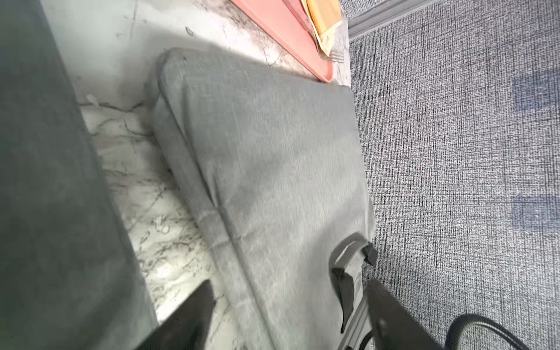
The range from the camera to point x=399, y=251 is 21 inches.
The camera sees point x=184, y=225 at a depth of 5 inches.
The range from the camera to point x=358, y=320 is 19 inches.
The camera depth at point x=300, y=321 is 7 inches.
Looking at point x=161, y=315 and point x=301, y=126, the one further back is point x=301, y=126.
